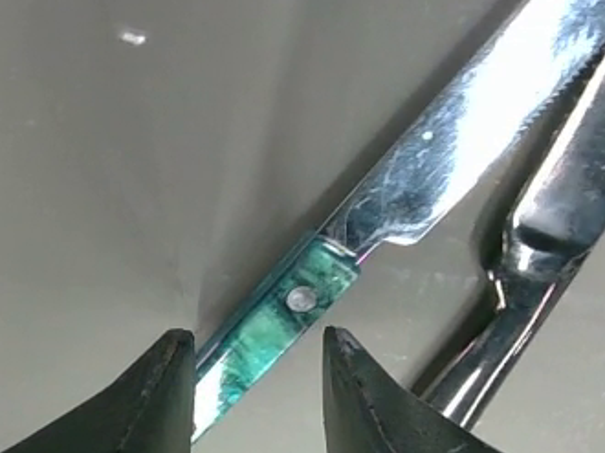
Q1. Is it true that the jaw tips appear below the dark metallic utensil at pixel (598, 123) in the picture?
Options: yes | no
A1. yes

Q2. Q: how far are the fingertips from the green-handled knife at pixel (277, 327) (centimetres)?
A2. 0.6 cm.

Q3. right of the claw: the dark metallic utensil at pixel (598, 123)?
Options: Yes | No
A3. Yes

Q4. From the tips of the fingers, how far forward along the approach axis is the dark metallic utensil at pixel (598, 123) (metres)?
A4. 0.019 m.

